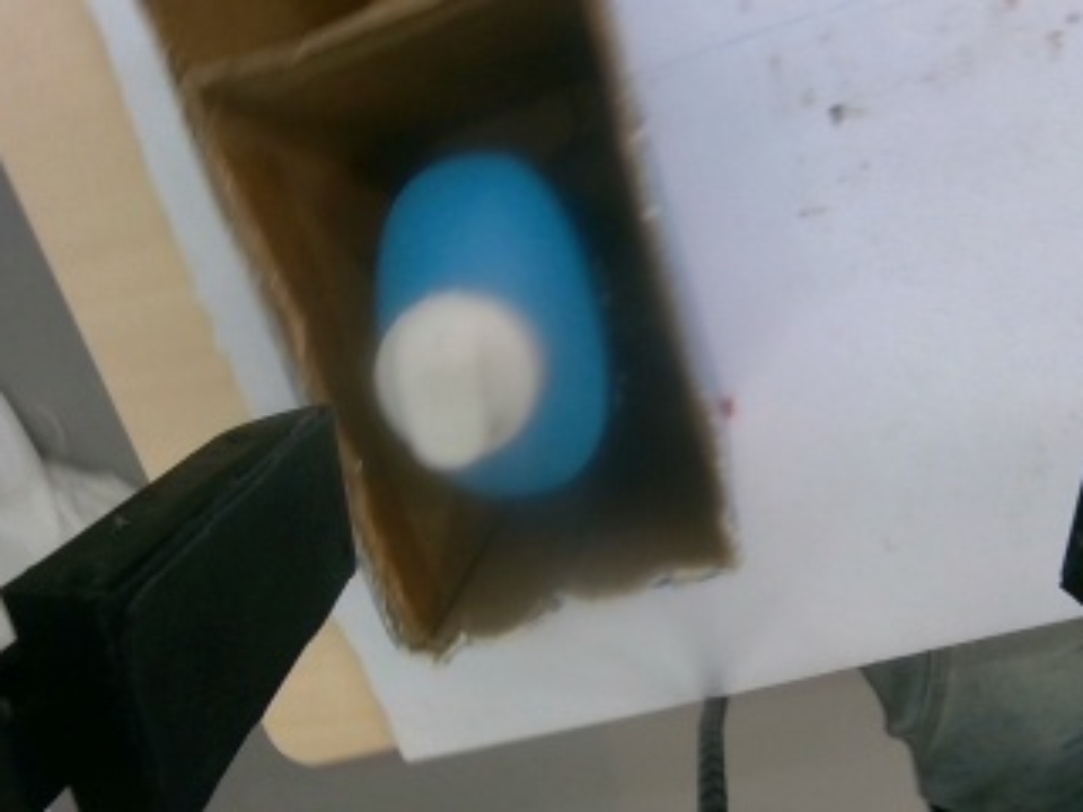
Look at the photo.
The white cap is roughly 3.3 cm across.
The photo places the white cap at a depth of 14.0 cm.
Relative to the camera, the box sits at a depth of 19.7 cm.
